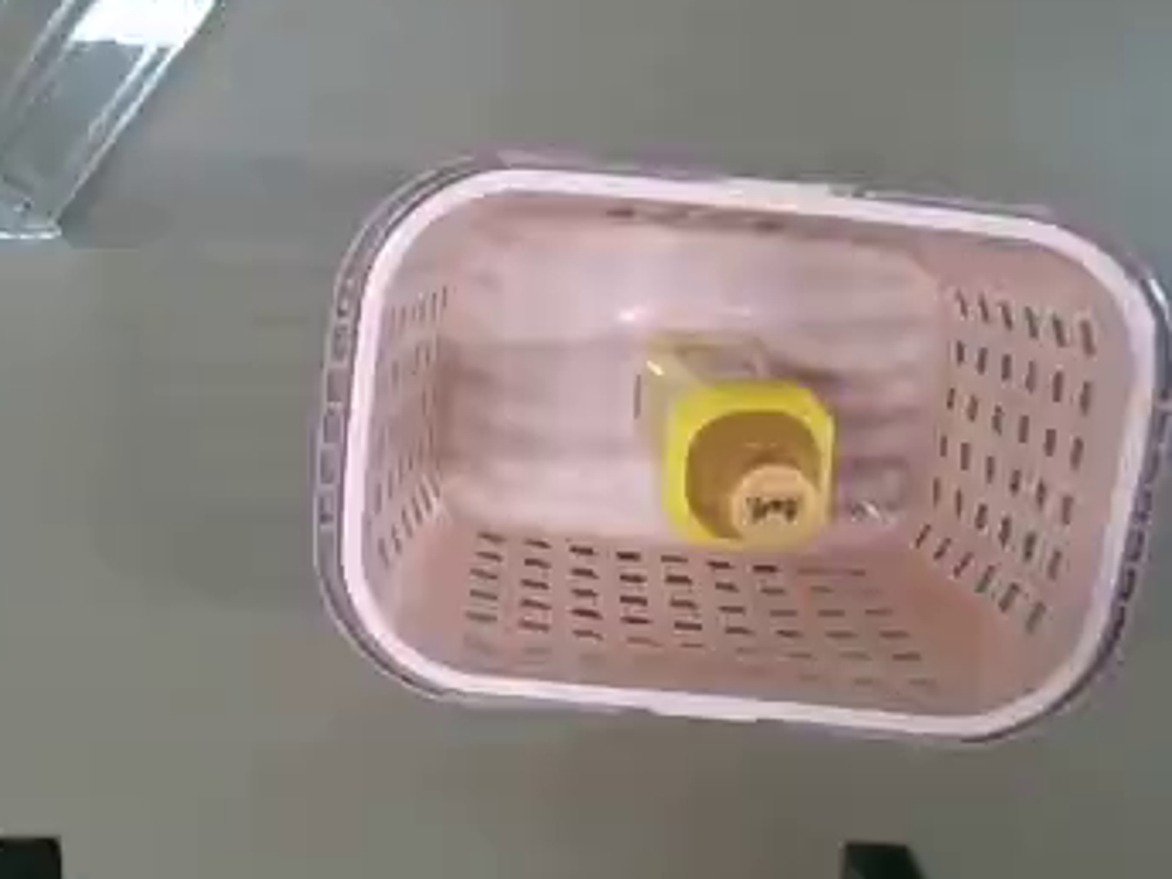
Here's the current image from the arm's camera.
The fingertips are 0.492 metres off the table.
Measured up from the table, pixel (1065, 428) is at 0.130 metres.
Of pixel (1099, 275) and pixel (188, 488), pixel (188, 488) is lower.
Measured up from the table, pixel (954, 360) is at 0.025 metres.
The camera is 0.635 metres above the table.
